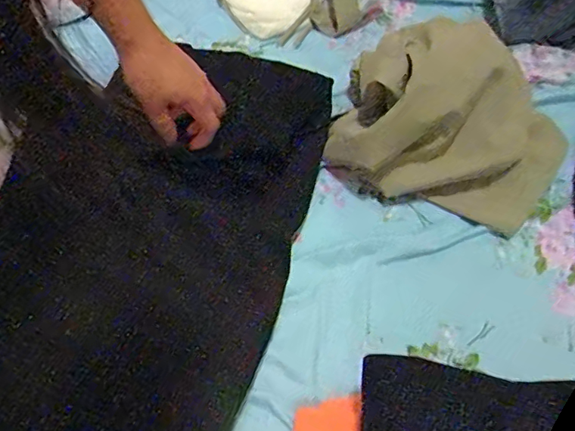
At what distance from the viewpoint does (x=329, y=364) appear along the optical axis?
44.9 cm

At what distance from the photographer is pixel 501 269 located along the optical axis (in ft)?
1.63

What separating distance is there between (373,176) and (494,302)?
0.17 meters

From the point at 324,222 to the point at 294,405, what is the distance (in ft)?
0.58

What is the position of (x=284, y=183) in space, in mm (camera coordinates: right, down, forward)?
(-3, -33, 525)

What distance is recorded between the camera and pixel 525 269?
49.6cm

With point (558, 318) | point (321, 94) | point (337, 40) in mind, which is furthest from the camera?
point (337, 40)

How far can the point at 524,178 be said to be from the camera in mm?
531

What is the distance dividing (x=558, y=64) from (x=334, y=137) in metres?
0.31

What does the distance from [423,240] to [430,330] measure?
0.295 feet

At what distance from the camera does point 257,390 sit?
43.9 centimetres

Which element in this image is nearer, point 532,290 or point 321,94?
point 532,290

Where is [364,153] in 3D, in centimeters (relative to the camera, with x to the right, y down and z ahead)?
(7.9, -6.4, 51.8)

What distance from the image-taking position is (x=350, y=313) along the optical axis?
1.555 ft

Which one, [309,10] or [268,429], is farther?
[309,10]

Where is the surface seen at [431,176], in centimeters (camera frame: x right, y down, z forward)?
(14.3, -3.9, 50.2)

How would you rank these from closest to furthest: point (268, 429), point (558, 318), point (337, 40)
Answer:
1. point (268, 429)
2. point (558, 318)
3. point (337, 40)

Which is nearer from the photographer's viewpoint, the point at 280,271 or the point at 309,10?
the point at 280,271

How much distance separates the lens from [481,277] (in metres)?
0.49

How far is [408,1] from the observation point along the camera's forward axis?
2.156 feet

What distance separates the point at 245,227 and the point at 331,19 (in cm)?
31.0

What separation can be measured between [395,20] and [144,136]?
384mm

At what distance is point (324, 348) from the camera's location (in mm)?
456
